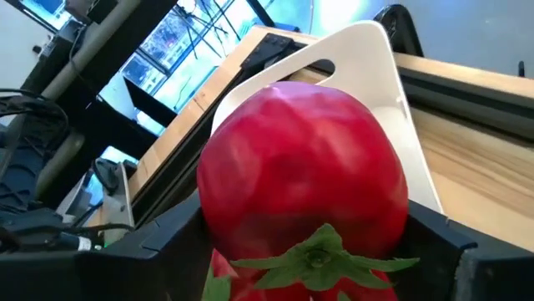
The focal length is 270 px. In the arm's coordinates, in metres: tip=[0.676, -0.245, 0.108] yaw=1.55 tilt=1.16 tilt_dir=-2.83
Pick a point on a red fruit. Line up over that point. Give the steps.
Red fruit: pixel (304, 201)
Going straight down, the gripper lands at: (298, 196)
Offset right in the picture ~ 0.019 m
Offset up in the picture ~ -0.022 m
Picture right, in the arm's axes = (cos(yaw), sin(yaw)) = (cos(1.55), sin(1.55)) = (0.021, 1.000)
Picture up, in the arm's axes = (-sin(yaw), cos(yaw)) = (-1.000, 0.021)
Move = offset right * picture right + offset up * picture up = 0.019 * (0.021, 1.000) + (-0.022) * (-1.000, 0.021) = (0.022, 0.019) m
New position = tip + move = (0.676, -0.245) + (0.022, 0.019) = (0.698, -0.226) m
Length of the move = sqrt(0.022**2 + 0.019**2) = 0.029 m
Lined up already (within 0.02 m)? 0.029 >= 0.02, so no
